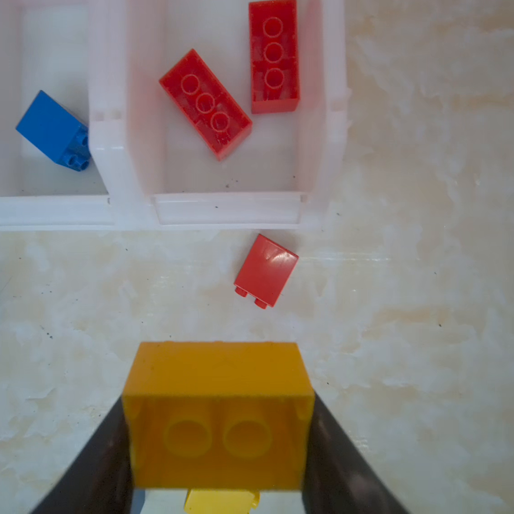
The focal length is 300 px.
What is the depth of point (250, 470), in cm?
7.7
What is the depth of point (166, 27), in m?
0.234
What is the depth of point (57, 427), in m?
0.243
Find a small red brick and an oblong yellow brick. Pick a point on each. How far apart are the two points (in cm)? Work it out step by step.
Small red brick: at (264, 272), depth ≈ 21.3 cm
Oblong yellow brick: at (215, 375), depth ≈ 7.8 cm
Offset in the image plane ≈ 3.5 cm
Depth offset = 21.3 - 7.8 = 13.5 cm
Total distance = √(offset in the image plane² + depth offset²) = √(3.5² + 13.5²) = 13.9 cm
